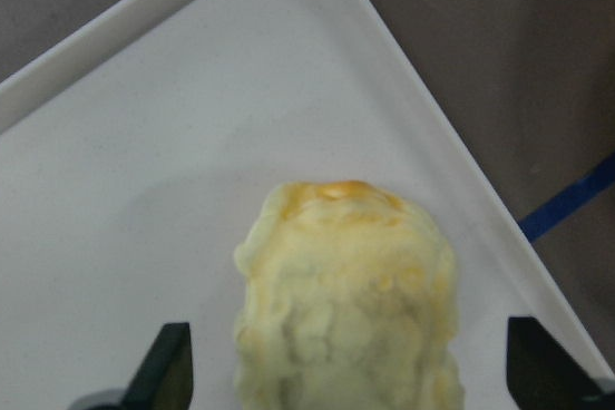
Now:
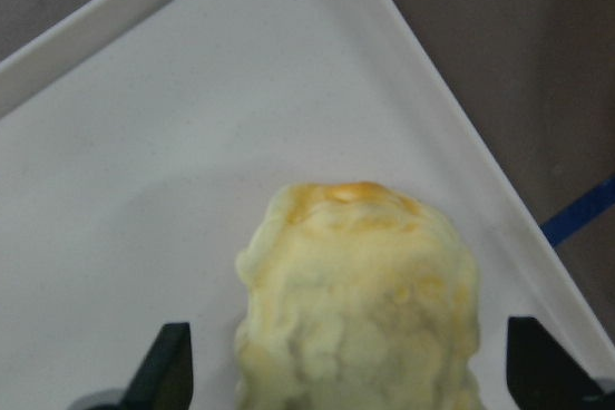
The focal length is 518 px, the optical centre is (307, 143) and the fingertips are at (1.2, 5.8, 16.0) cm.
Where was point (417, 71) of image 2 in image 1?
[402, 79]
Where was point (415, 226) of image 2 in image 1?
[398, 221]
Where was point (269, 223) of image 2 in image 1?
[264, 218]
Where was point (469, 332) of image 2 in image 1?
[448, 317]
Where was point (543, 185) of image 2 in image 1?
[521, 184]
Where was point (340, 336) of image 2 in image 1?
[329, 321]
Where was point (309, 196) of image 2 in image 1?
[301, 194]
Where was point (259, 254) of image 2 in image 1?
[255, 247]
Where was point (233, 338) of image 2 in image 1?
[232, 323]
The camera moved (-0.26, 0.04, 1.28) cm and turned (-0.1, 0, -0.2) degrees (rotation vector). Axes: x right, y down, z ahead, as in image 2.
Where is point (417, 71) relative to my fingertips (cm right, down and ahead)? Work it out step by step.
In image 1: (402, 79)
Lens distortion: small
Without the rotation = (402, 79) rotated by (0.1, 0, 0.2) degrees = (402, 78)
Shift in x = 402 - 417 = -15 px
Pixels from centre = 402 - 307 = 95 px
Depth = (focal length · move right - pixels from centre · move ahead) / shift = (518 · (-0.26) - 95 · 1.28) / (-15) = (-134.68 - 121.6) / (-15) = -256.28 / (-15) = 17.1 cm
Right of the camera = (x - centre x) · depth / focal length = (417 - 307) · 17.1 / 518 = 3.6 cm
Down from the camera = (y - centre y) · depth / focal length = (71 - 143) · 17.1 / 518 = -2.4 cm
Offset = (right, down, depth) - fingertips = (3.6, -2.4, 17.1) - (1.2, 5.8, 16.0) = (2.4, -8.2, 1.1) cm
Between the fingers? no
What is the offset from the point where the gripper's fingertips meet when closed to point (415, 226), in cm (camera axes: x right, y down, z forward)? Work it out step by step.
In image 1: (398, 221)
Lens distortion: small
Without the rotation = (398, 221) rotated by (0.1, 0, 0.2) degrees = (398, 220)
Shift in x = 398 - 415 = -17 px
Pixels from centre = 398 - 307 = 91 px
Depth = (focal length · move right - pixels from centre · move ahead) / shift = (518 · (-0.26) - 91 · 1.28) / (-17) = (-134.68 - 116.48) / (-17) = -251.16 / (-17) = 14.8 cm
Right of the camera = (x - centre x) · depth / focal length = (415 - 307) · 14.8 / 518 = 3.1 cm
Down from the camera = (y - centre y) · depth / focal length = (226 - 143) · 14.8 / 518 = 2.4 cm
Offset = (right, down, depth) - fingertips = (3.1, 2.4, 14.8) - (1.2, 5.8, 16.0) = (1.9, -3.4, -1.2) cm
Between the fingers? no
